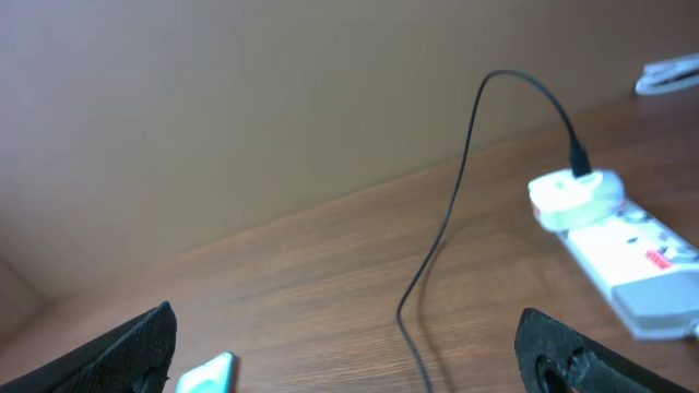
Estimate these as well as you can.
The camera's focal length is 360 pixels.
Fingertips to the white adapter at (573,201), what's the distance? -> 11.3 inches from the fingertips.
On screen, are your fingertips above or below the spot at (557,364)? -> The fingertips appear above the spot at (557,364) in the picture.
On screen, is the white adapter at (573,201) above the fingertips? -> Yes.
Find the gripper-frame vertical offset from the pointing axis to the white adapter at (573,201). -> The gripper should go 2.3 inches down.
